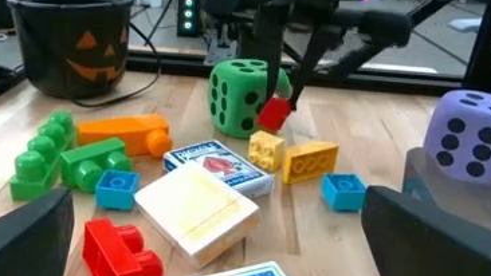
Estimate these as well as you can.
Tell me the distance from the viewpoint to the blue block at (x=117, y=184). [cm] Round it. Number only.
40
To pick up the blue block at (x=117, y=184), how wide is it across? [cm] Round it. Number only.
3
What's the camera's distance to the orange block at (x=141, y=130)? [cm] Round it. Number only.
48
